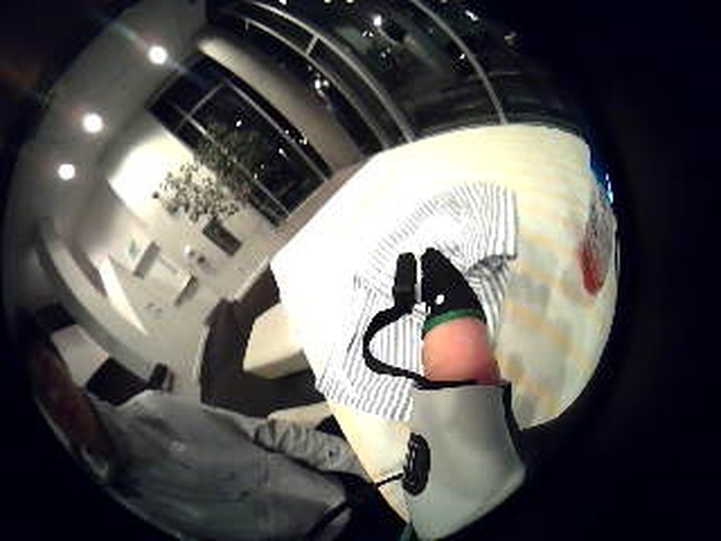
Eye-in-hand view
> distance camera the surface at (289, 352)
Roughly 85.6 centimetres.
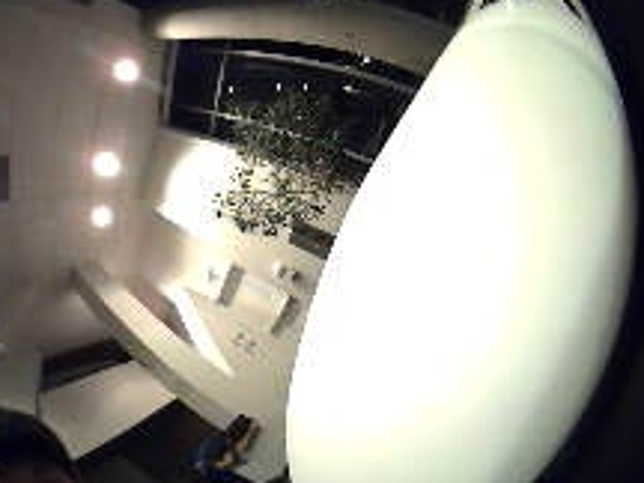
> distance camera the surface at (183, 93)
Roughly 273.2 centimetres.
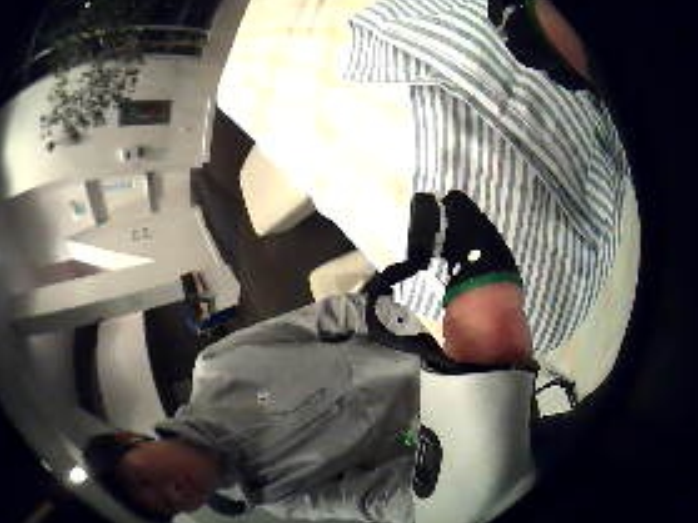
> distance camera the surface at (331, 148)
Roughly 22.7 centimetres.
